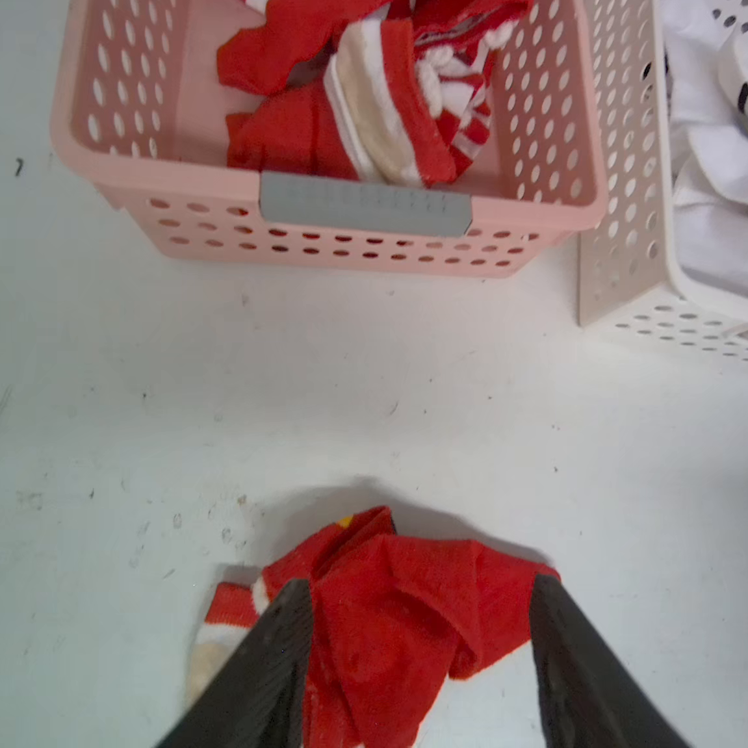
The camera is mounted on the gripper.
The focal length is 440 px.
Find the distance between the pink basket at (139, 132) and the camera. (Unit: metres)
roughly 0.197m
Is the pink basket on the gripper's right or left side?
left
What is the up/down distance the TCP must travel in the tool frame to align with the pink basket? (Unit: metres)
0.082m up
